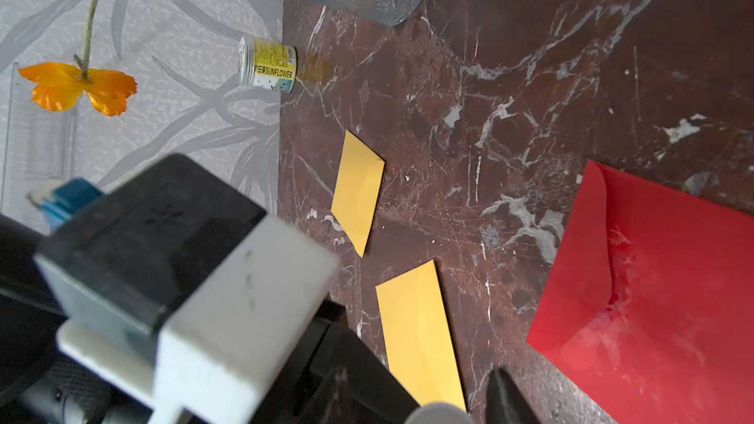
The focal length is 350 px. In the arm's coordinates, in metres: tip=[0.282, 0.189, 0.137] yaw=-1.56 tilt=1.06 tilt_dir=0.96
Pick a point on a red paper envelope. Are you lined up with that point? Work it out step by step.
Red paper envelope: at (718, 325)
Going straight down, the gripper lands at: (638, 307)
Offset right in the picture: about 0.029 m
Offset up in the picture: about -0.001 m
Picture right, in the arm's axes = (cos(yaw), sin(yaw)) = (cos(-1.56), sin(-1.56)) = (0.011, -1.000)
Picture up, in the arm's axes = (-sin(yaw), cos(yaw)) = (1.000, 0.011)
Move = offset right * picture right + offset up * picture up = 0.029 * (0.011, -1.000) + (-0.001) * (1.000, 0.011) = (-0.001, -0.029) m
Target = tip + move = (0.282, 0.189) + (-0.001, -0.029) = (0.281, 0.160) m
Length of the move = sqrt((-0.001)^2 + (-0.029)^2) = 0.029 m
Lined up (within 0.02 m)? 0.029 >= 0.02, so no
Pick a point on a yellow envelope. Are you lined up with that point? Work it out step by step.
Yellow envelope: at (413, 316)
Going straight down, the gripper lands at: (638, 307)
Offset right in the picture: about -0.189 m
Offset up in the picture: about -0.049 m
Picture right, in the arm's axes = (cos(yaw), sin(yaw)) = (cos(-1.56), sin(-1.56)) = (0.011, -1.000)
Picture up, in the arm's axes = (-sin(yaw), cos(yaw)) = (1.000, 0.011)
Move = offset right * picture right + offset up * picture up = -0.189 * (0.011, -1.000) + (-0.049) * (1.000, 0.011) = (-0.051, 0.188) m
Target = tip + move = (0.282, 0.189) + (-0.051, 0.188) = (0.231, 0.377) m
Length of the move = sqrt((-0.051)^2 + 0.188^2) = 0.195 m
Lined up (within 0.02 m)? 0.195 >= 0.02, so no
